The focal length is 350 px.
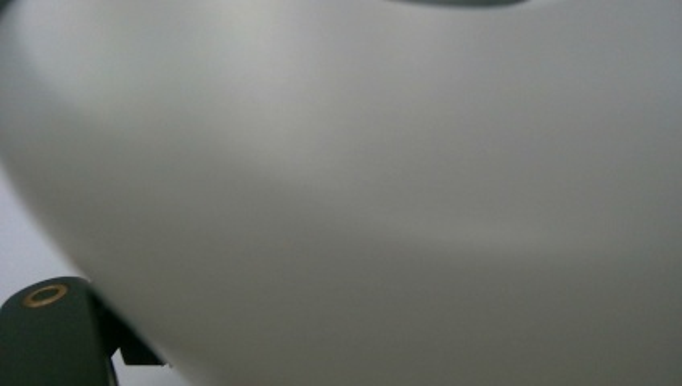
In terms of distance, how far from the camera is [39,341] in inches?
2.08

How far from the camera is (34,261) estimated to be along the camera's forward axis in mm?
146

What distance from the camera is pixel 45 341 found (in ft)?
0.17
